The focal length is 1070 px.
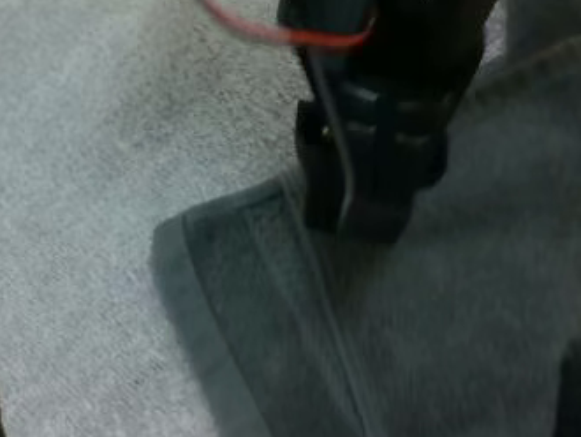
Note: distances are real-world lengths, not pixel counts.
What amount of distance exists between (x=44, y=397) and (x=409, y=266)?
0.510 feet

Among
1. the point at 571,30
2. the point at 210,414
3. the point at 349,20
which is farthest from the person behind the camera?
the point at 571,30

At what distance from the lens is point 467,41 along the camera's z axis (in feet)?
1.064

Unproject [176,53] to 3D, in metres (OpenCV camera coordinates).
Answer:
(-0.053, -0.077, 0.498)

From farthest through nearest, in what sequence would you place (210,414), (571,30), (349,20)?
1. (571,30)
2. (210,414)
3. (349,20)

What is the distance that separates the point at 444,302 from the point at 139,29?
0.642 feet

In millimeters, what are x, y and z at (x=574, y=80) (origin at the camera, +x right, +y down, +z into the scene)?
(123, -60, 474)

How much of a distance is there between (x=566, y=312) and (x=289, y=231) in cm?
11.3

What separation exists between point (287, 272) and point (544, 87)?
5.49 inches

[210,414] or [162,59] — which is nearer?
[210,414]

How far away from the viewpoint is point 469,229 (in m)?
0.445

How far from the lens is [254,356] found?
0.427 meters

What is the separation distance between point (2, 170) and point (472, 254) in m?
0.209

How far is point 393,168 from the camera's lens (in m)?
0.334

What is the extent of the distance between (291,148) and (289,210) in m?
0.032

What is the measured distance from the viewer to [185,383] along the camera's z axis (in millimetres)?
425

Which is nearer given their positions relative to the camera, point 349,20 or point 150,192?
point 349,20

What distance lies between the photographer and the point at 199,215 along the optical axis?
0.457 metres

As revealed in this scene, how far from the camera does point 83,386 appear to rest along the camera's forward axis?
0.427 meters

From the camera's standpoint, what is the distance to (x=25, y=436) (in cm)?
42.0

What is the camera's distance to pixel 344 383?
1.380ft

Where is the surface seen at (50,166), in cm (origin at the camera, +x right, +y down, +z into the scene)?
(-10.8, -2.3, 47.5)

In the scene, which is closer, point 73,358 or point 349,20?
point 349,20
